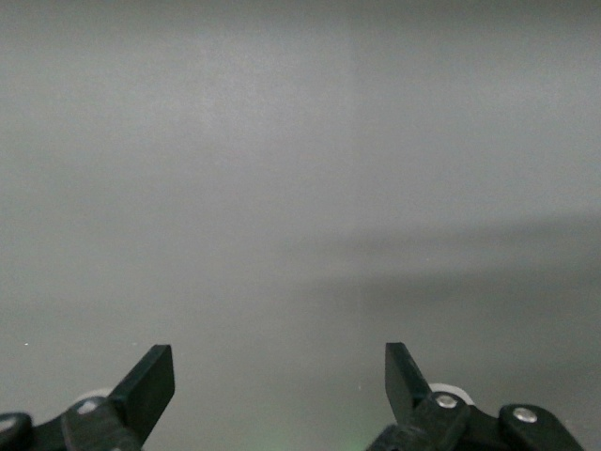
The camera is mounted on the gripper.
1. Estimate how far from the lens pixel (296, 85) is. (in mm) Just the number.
521
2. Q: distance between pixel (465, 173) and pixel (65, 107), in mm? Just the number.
603
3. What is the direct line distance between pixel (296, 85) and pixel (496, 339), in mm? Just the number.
514
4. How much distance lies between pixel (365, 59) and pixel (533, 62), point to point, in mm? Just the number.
237
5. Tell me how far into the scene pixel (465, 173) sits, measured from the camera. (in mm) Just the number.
542
